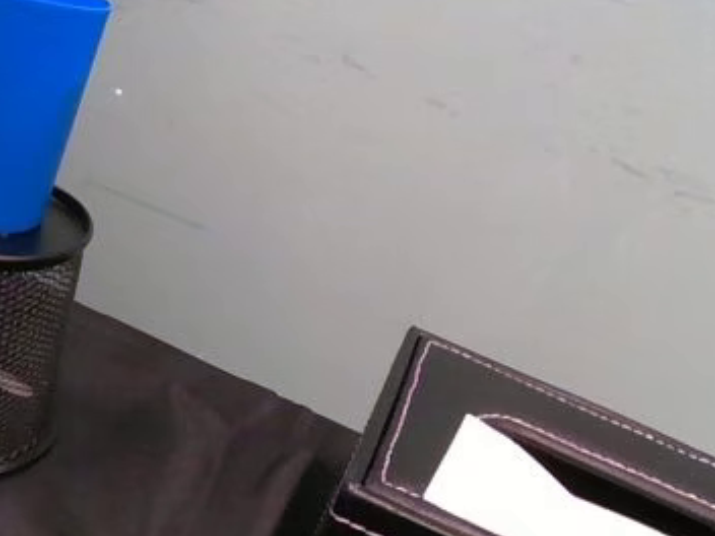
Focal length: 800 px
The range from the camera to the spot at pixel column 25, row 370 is 0.278 meters.
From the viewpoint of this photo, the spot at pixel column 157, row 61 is 0.700 meters away.
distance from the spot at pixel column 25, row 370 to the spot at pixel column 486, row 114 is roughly 0.473 meters
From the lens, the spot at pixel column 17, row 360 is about 0.272 meters away.
